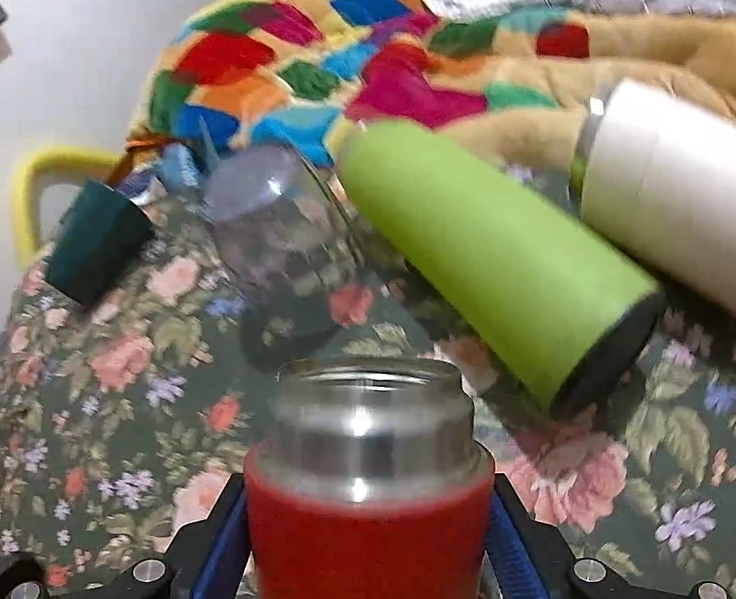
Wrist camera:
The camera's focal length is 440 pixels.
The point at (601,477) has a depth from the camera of 6.1 inches.
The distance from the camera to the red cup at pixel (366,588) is 3.0 inches.
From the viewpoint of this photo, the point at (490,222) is 6.7 inches away.
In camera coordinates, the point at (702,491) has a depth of 5.3 inches.
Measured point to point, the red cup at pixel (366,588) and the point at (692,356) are 7.3 inches apart.
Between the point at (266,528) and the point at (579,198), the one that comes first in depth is the point at (266,528).
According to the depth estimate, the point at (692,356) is 6.7 inches from the camera.
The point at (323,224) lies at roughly 8.1 inches from the camera.
